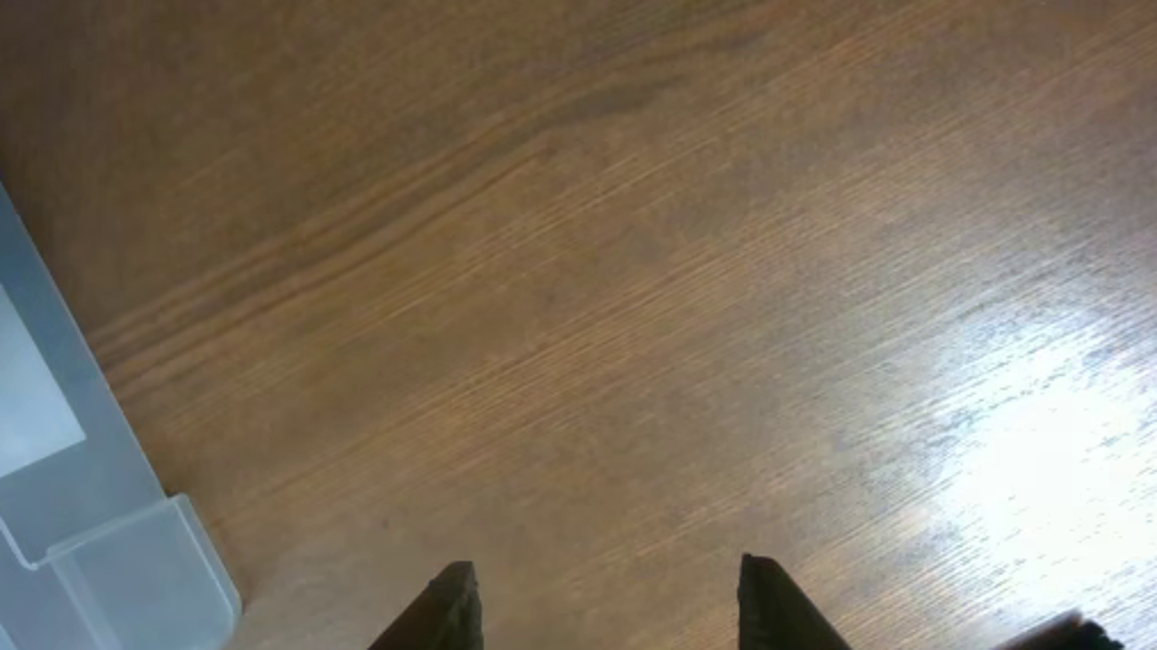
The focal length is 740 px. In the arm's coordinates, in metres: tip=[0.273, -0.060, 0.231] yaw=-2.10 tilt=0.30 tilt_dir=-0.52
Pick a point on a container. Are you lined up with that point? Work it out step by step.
Container: at (53, 596)
Going straight down, the gripper lands at: (595, 340)
Error right in the picture ~ -0.259 m
Error up in the picture ~ -0.125 m
Picture right, in the arm's axes = (cos(yaw), sin(yaw)) = (cos(-2.10), sin(-2.10)) = (-0.505, -0.863)
Picture up, in the arm's axes = (-sin(yaw), cos(yaw)) = (0.863, -0.505)
Move = error right * picture right + error up * picture up = -0.259 * (-0.505, -0.863) + (-0.125) * (0.863, -0.505) = (0.023, 0.287) m
Goal = tip + move = (0.273, -0.060) + (0.023, 0.287) = (0.296, 0.227) m
Distance to move = sqrt(0.023**2 + 0.287**2) = 0.288 m
Lined up (within 0.02 m)? 0.288 >= 0.02, so no
